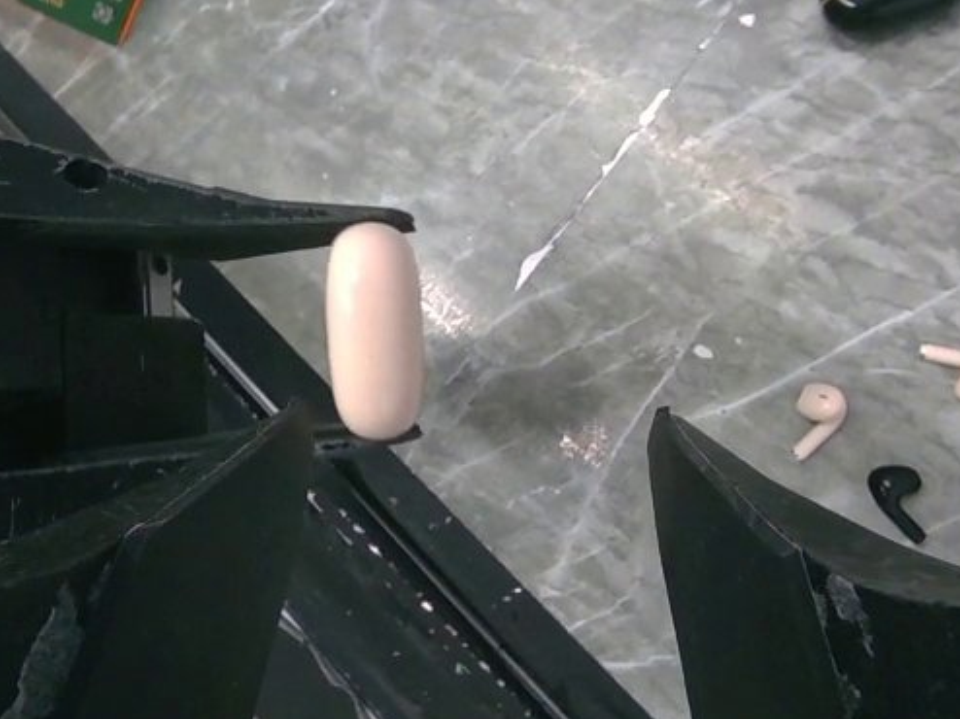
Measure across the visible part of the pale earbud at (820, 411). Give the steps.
Actual size ≈ 2.5 cm
Endpoints: (818, 447), (823, 385)
Apparent size = √((823 - 818)² + (447 - 385)²) = 62 px
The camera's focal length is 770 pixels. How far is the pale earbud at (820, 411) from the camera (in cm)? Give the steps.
Distance = focal length × actual size / apparent size = 770 × 2.5 / 62 = 31.0 cm
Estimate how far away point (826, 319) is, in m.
0.31
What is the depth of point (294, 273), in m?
0.41
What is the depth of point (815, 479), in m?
0.30
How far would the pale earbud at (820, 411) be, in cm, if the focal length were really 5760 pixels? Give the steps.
Distance = focal length × actual size / apparent size = 5760 × 2.5 / 62 = 232.3 cm
